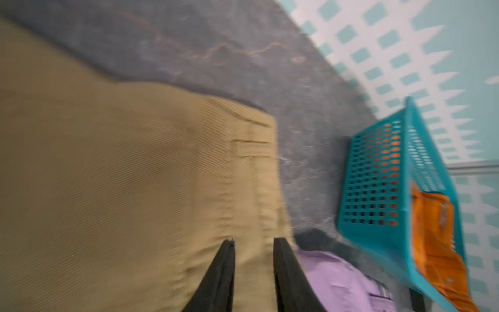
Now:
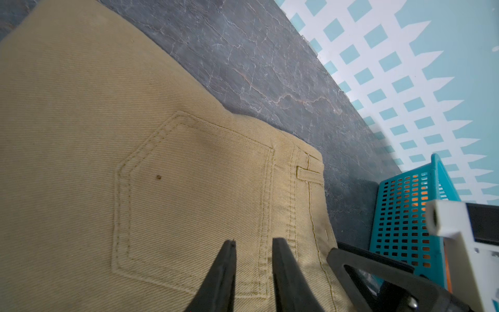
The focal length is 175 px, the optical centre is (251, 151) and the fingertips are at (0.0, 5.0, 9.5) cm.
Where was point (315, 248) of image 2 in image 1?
[260, 238]
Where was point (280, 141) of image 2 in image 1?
[202, 112]
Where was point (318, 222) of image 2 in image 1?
[266, 205]
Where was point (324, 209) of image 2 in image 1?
[275, 187]
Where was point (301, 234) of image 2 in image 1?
[241, 224]
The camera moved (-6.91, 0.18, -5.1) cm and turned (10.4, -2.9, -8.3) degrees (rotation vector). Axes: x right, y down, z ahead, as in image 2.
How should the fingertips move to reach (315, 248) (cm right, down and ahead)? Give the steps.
In image 1: (260, 238)
Lens distortion: small
Corrected for the turn = (260, 238) rotated by (-10.4, 2.9, 8.3) degrees = (254, 283)
Parallax in x = 254 - 315 = -61 px
Pixels from centre = 254 - 251 = 3 px
Depth = (focal length · move right - pixels from centre · move ahead) / parallax = (175 · (-6.91) - 3 · (-5.1)) / (-61) = (-1209.25 - (-15.3)) / (-61) = -1193.95 / (-61) = 19.6 cm
Right of the camera ≈ 7.2 cm
Down from the camera ≈ 10.3 cm
Offset = (right, down, depth) - fingertips = (7.2, 10.3, 19.6) - (0.0, 5.0, 9.5) = (7.2, 5.3, 10.1) cm
Would the fingertips close on that exact spot? no
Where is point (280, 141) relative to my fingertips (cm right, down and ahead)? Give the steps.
In image 1: (202, 112)
Lens distortion: small
Corrected for the turn = (202, 112) rotated by (-10.4, 2.9, 8.3) degrees = (216, 139)
Parallax in x = 216 - 280 = -64 px
Pixels from centre = 216 - 251 = -35 px
Depth = (focal length · move right - pixels from centre · move ahead) / parallax = (175 · (-6.91) - (-35) · (-5.1)) / (-64) = (-1209.25 - 178.5) / (-64) = -1387.75 / (-64) = 21.7 cm
Right of the camera = (x - centre x) · depth / focal length = (280 - 251) · 21.7 / 175 = 3.6 cm
Down from the camera = (y - centre y) · depth / focal length = (141 - 151) · 21.7 / 175 = -1.2 cm
Offset = (right, down, depth) - fingertips = (3.6, -1.2, 21.7) - (0.0, 5.0, 9.5) = (3.6, -6.2, 12.2) cm
Would the fingertips close on that exact spot? no
